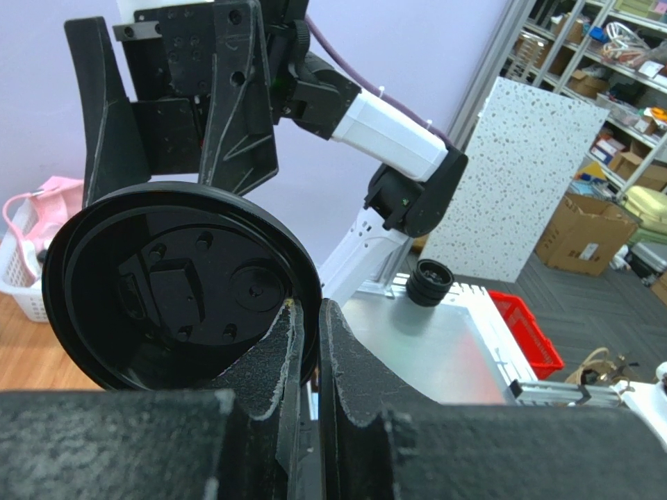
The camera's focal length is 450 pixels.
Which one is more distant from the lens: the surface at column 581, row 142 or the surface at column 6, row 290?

surface at column 581, row 142

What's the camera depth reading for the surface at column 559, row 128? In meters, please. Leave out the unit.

2.42

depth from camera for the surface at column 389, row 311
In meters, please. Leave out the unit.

0.98

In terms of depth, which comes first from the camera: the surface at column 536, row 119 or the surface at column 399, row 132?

surface at column 399, row 132

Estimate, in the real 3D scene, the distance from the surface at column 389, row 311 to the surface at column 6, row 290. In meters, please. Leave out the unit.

0.69

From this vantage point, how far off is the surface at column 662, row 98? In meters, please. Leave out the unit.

3.98

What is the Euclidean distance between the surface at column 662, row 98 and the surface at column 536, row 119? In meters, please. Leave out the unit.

2.48

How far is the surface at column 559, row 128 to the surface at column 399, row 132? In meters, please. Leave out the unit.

2.30

